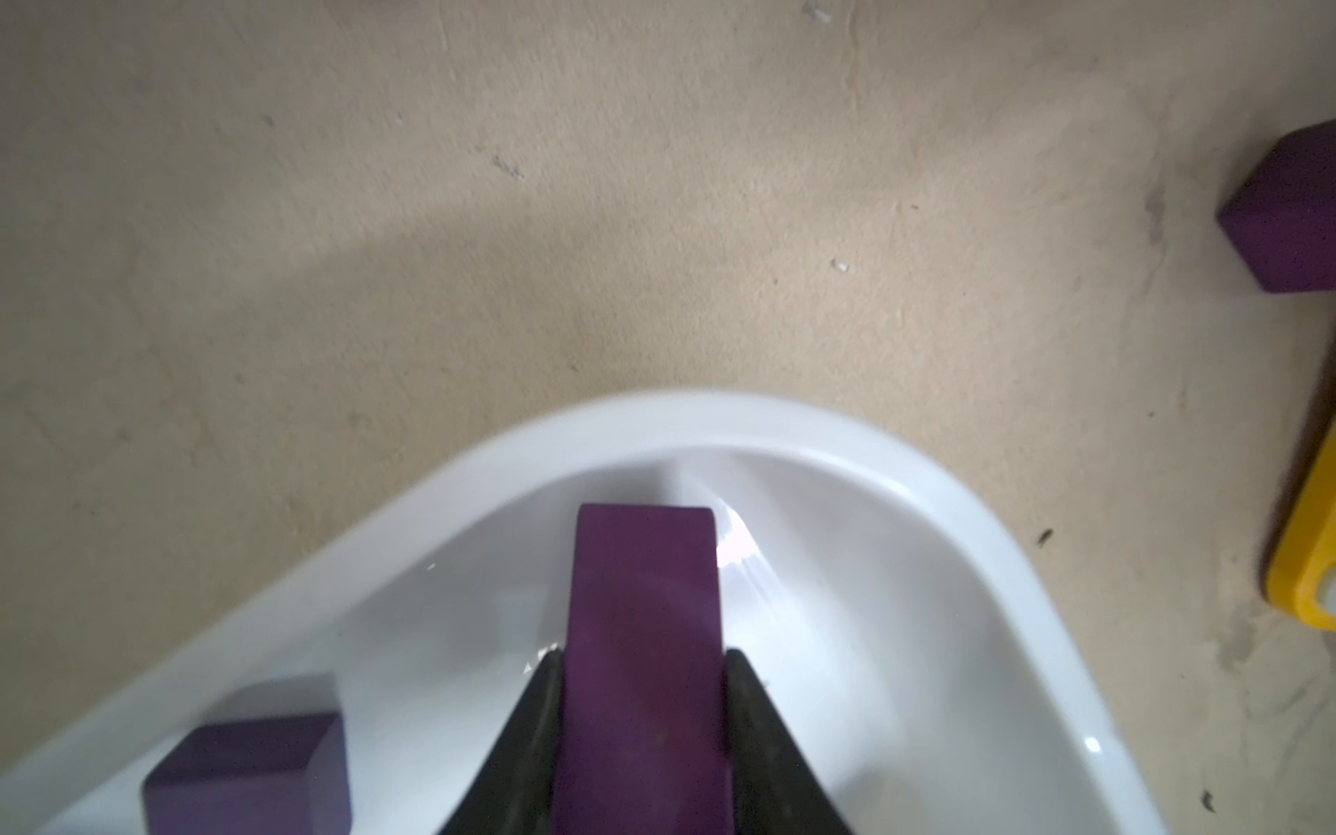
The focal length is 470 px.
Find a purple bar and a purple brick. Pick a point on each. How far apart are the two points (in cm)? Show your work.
Purple bar: at (642, 758), depth ≈ 7.6 cm
Purple brick: at (257, 778), depth ≈ 9.2 cm
Gap in the image plane ≈ 7.8 cm
Depth gap = 9.2 − 7.6 = 1.6 cm
Straight-line distance = √(gap in the image plane² + depth gap²) = √(7.8² + 1.6²) = 8.0 cm
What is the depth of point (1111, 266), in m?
0.122
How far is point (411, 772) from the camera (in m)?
0.112
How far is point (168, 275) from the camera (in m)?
0.095
